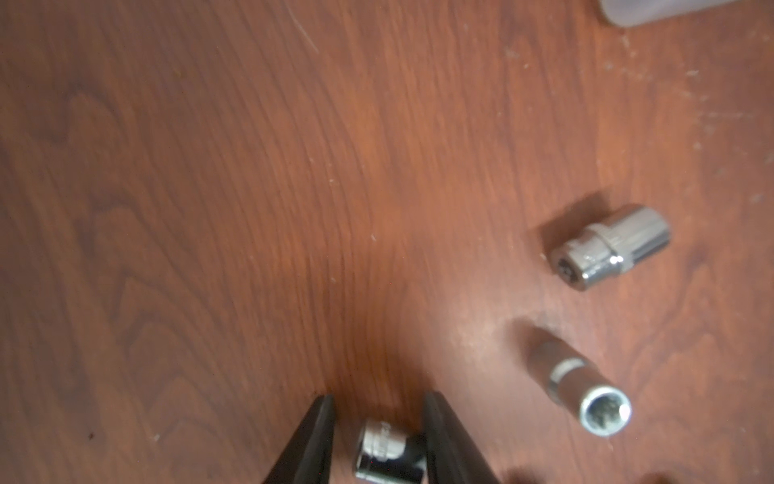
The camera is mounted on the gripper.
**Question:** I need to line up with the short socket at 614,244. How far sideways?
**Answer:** Right 67 mm.

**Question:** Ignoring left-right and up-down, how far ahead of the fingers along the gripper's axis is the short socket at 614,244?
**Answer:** 8 mm.

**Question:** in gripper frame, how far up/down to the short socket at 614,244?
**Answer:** Up 53 mm.

